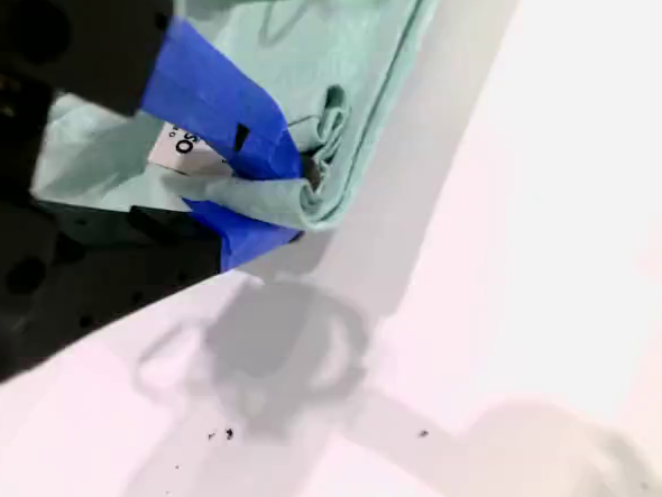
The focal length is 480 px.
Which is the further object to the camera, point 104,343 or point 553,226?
point 104,343

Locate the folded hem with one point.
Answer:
(359,81)

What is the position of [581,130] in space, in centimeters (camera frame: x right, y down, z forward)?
(5.9, -3.1, 11.3)

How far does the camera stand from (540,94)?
0.12 m

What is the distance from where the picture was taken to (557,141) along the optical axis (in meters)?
0.12

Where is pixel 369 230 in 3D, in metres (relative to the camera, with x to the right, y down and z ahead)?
(0.011, -0.006, 0.138)

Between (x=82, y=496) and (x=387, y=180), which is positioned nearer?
(x=387, y=180)

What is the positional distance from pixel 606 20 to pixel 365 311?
9.9 cm

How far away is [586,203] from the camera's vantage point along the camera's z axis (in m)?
0.11

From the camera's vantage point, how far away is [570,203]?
0.11 meters

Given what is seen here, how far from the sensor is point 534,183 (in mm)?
117

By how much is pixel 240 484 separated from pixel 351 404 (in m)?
0.05

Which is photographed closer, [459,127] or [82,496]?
[459,127]

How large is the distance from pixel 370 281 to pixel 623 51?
0.09m

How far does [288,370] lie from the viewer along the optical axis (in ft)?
0.49

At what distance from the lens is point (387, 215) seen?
0.445 ft

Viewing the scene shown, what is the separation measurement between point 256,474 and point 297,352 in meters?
0.04

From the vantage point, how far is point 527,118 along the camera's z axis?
0.391 ft
